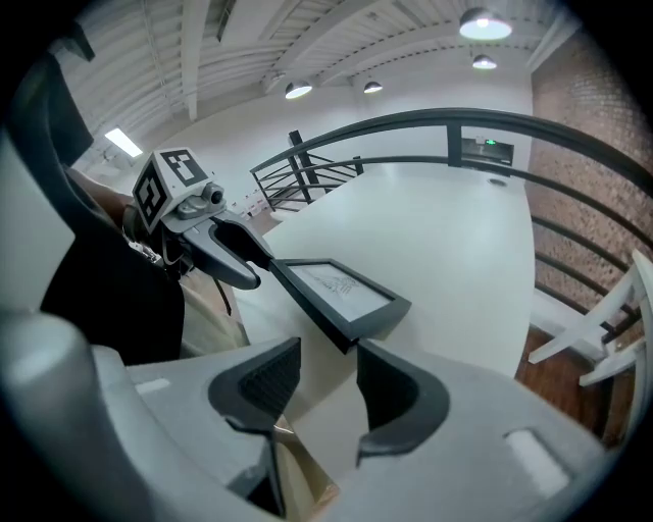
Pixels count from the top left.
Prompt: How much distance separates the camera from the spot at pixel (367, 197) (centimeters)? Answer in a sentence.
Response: The distance from the camera to the spot at pixel (367, 197) is 42.6 cm.

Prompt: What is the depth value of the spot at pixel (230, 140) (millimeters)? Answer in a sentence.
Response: Relative to the camera, the spot at pixel (230, 140) sits at a depth of 2609 mm.

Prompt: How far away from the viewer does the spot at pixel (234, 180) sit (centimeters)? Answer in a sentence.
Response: The camera sees the spot at pixel (234, 180) at a depth of 305.2 cm.

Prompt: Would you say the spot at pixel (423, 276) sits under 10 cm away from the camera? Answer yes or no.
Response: no

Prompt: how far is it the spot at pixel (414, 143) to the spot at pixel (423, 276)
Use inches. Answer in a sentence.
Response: Measured point to point, the spot at pixel (414, 143) and the spot at pixel (423, 276) are 209.7 in apart.

